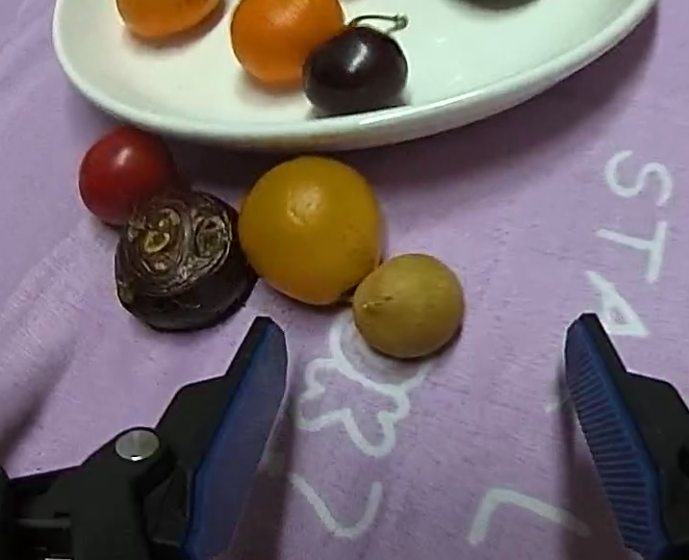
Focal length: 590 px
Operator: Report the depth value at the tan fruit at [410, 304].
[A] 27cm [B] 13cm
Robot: B
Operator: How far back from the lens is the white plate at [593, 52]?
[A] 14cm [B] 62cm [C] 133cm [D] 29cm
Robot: A
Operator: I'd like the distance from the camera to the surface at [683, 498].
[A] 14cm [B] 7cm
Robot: B
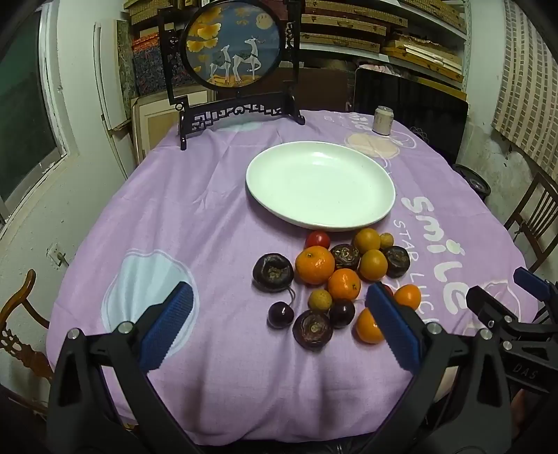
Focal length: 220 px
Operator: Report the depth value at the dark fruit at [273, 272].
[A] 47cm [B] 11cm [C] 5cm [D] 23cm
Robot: D
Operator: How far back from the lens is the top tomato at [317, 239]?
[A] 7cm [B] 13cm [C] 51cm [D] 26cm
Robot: D
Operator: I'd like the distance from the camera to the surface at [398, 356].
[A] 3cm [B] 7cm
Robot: B
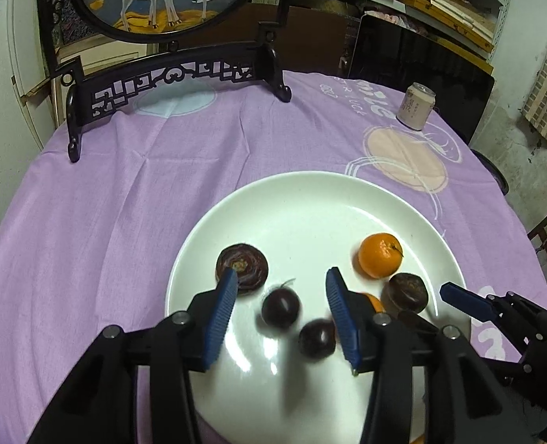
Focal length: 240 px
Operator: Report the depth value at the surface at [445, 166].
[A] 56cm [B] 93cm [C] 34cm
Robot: C
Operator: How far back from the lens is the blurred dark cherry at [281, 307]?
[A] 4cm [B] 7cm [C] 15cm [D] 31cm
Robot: C
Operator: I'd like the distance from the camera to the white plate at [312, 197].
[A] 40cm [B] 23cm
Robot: B
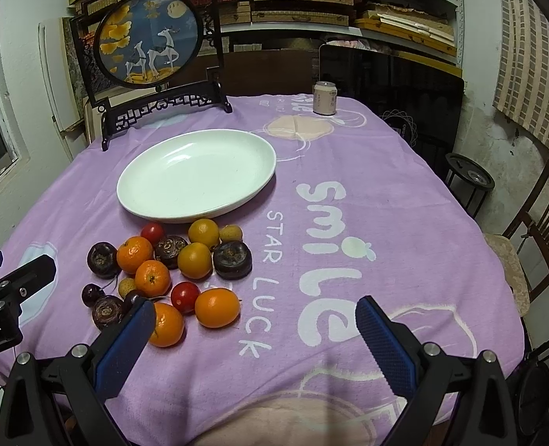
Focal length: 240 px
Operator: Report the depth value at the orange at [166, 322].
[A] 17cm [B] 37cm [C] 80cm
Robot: A
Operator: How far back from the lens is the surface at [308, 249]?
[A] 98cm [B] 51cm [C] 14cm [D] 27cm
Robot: D
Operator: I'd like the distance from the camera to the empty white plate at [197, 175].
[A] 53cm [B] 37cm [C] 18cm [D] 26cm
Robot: B
